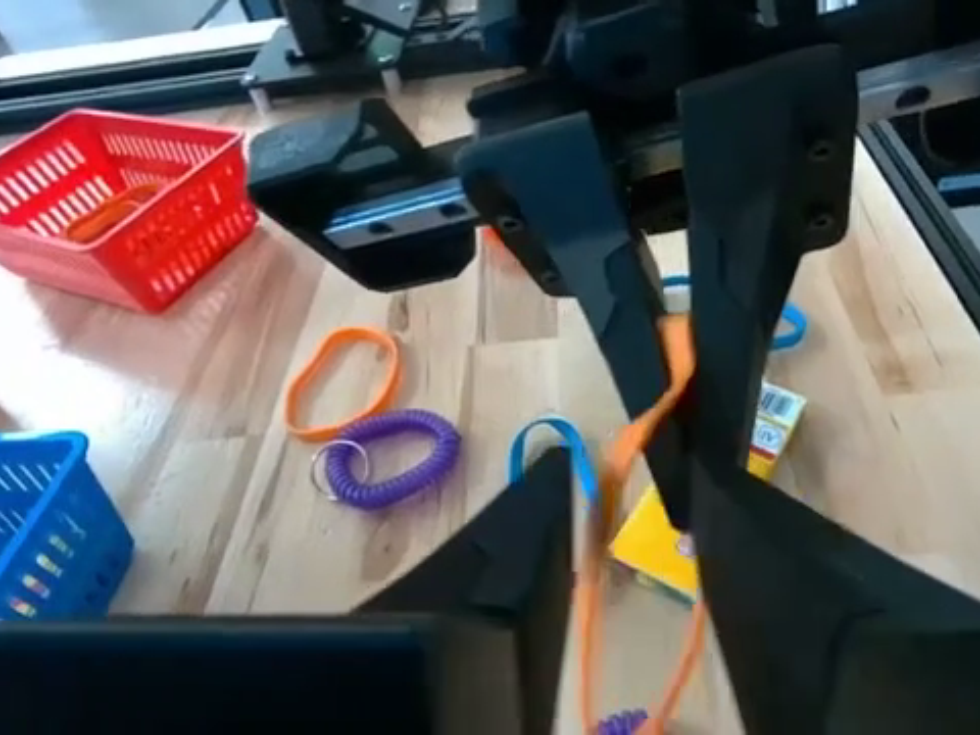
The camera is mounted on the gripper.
| the yellow box at (650, 548) side relative to gripper (left/right) | right |
| the purple coil at (368, 497) relative offset (hand frame) (millimeters; positive means right and up and forward) | [-88, -76, 125] |
| end effector approach distance the yellow box at (650, 548) (millimeters) | 91 |
| Image up/down needed from the gripper's centerline for the yellow box at (650, 548) | down |
